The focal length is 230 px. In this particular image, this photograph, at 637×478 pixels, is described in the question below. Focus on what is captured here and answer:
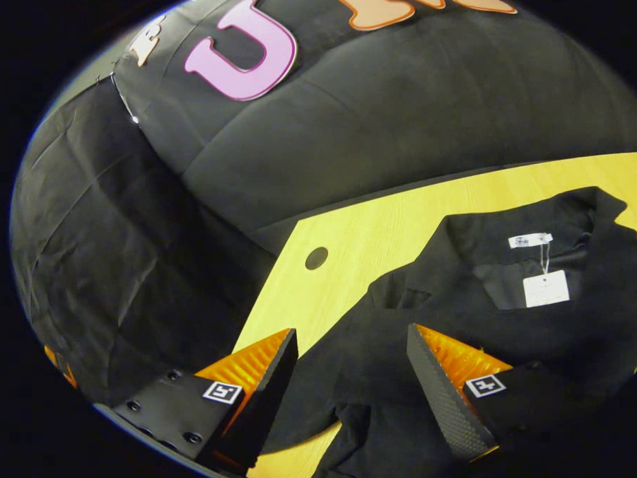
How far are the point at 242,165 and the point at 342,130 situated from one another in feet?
1.079

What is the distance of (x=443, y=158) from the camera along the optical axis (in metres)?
0.415

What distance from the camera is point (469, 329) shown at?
163 millimetres

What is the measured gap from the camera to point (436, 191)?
1.170 feet

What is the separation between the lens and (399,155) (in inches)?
17.99

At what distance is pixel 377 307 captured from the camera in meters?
0.262

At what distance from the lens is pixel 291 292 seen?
0.397m

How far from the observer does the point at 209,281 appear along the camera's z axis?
0.737 meters

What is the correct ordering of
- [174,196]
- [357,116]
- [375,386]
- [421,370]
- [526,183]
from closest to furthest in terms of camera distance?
[421,370] → [375,386] → [526,183] → [357,116] → [174,196]

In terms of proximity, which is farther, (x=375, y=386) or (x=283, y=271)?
(x=283, y=271)

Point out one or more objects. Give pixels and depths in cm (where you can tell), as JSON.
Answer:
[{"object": "yellow wooden table", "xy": [363, 248], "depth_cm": 36.7}, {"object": "black garment", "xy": [505, 312]}, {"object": "white neck label", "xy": [530, 240]}]

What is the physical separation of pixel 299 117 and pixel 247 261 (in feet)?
2.086

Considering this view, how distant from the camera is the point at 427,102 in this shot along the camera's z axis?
0.328 meters

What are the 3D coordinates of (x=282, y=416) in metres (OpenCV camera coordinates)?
(-0.057, 0.261, 0.218)

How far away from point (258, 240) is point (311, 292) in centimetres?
64.2

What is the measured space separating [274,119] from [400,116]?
0.939 ft

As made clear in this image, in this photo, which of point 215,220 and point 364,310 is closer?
point 364,310

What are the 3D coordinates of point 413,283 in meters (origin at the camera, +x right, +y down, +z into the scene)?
(0.110, 0.057, 0.251)
